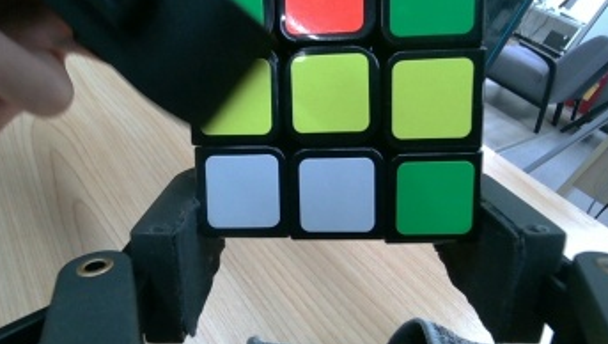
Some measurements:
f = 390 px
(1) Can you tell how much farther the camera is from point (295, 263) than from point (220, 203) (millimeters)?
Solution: Around 160 mm
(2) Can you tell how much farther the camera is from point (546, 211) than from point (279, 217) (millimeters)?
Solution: Around 333 mm
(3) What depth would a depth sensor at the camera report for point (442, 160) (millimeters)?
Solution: Around 75 mm
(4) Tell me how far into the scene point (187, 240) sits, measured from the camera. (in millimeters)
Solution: Around 74 mm
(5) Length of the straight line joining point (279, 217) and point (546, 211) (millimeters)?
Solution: Around 426 mm
